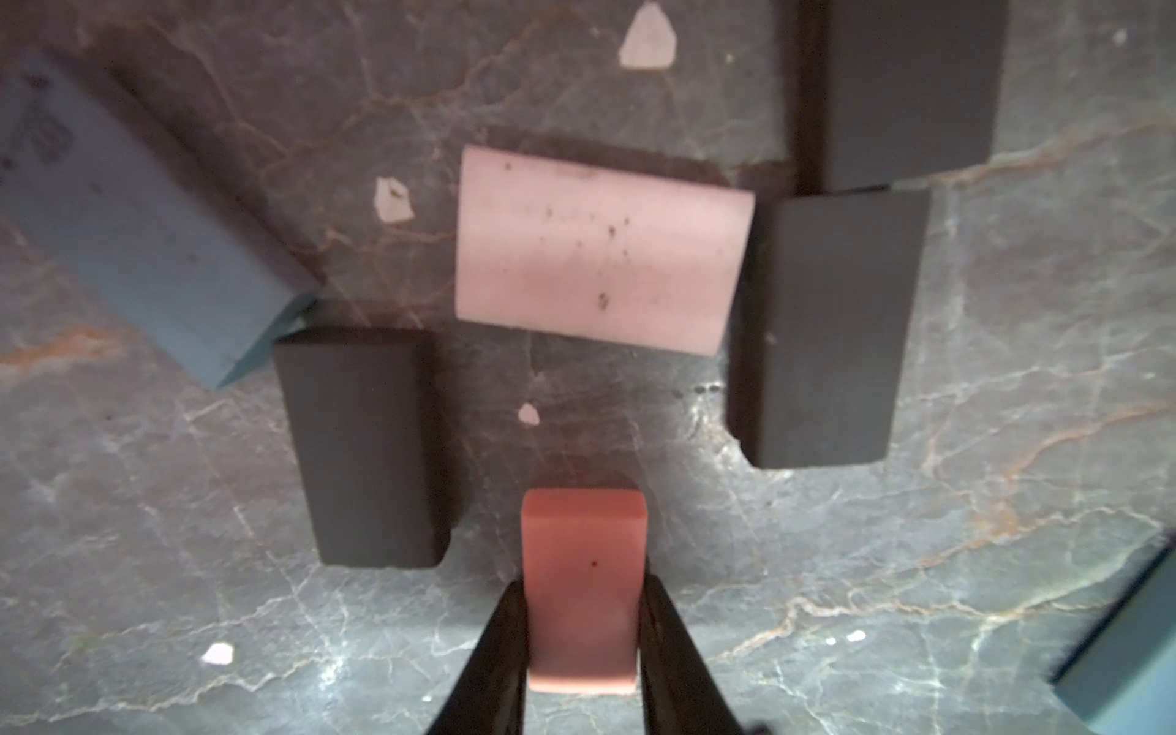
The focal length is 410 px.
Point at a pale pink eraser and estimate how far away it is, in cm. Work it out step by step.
Pixel: (598, 253)
Opposite edges: (458, 231), (737, 277)
Span in the image = √((737 − 458)² + (277 − 231)²) = 283 px
Actual span ≈ 4.4 cm
Distance = focal length × actual span ÷ span in the image = 410 × 4.4 ÷ 283 = 6.4 cm
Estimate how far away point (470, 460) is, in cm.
8.7
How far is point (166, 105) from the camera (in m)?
0.067
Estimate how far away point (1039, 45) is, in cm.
6.4
